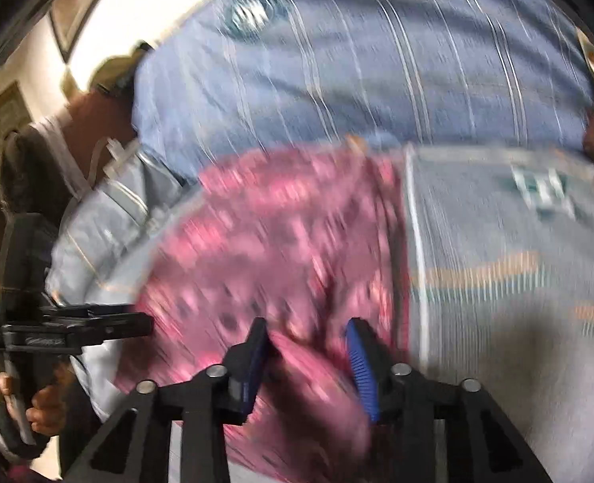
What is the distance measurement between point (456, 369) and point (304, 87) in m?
0.411

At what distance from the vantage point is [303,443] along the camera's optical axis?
0.074 m

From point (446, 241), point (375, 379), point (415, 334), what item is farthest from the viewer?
point (446, 241)

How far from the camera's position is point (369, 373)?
2.74 inches

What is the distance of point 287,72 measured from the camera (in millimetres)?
346

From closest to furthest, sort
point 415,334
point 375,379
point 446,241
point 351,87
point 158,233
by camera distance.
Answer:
point 375,379 → point 415,334 → point 446,241 → point 351,87 → point 158,233

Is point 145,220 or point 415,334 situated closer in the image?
point 415,334

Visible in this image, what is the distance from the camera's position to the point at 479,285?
98 mm

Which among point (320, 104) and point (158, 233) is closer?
point (320, 104)

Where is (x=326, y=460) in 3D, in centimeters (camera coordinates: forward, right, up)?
(6.6, 1.0, -8.3)

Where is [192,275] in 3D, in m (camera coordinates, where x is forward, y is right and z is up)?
(0.165, -0.076, -0.024)

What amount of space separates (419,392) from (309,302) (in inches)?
2.63

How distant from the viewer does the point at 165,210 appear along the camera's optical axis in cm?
47.5

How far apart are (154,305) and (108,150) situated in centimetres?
71.7

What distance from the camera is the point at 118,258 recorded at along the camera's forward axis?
16.11 inches

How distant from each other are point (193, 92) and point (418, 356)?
593 millimetres

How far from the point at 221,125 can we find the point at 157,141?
23.9 cm

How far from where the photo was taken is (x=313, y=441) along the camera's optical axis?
0.074m

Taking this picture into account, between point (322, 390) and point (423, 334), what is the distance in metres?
0.051

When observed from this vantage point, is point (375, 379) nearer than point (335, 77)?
Yes

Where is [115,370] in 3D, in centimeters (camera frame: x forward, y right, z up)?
(11.8, -12.7, -8.5)

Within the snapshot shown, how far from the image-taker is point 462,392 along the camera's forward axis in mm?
52

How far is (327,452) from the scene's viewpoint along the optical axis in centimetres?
6.8
